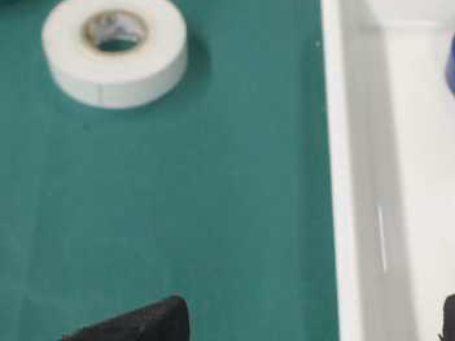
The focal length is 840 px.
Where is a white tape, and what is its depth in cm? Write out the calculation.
Position in the image: (114, 38)
Endpoints: (44, 50), (186, 43)
Apparent size = sqrt((186 - 44)^2 + (50 - 43)^2) = 142 px
Actual size ≈ 7.2 cm
Distance from the camera = focal length * actual size / apparent size = 840 * 7.2 / 142 = 42.6 cm
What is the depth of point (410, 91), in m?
0.47
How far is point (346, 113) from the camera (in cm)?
39.9
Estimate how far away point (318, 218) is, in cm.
41.8
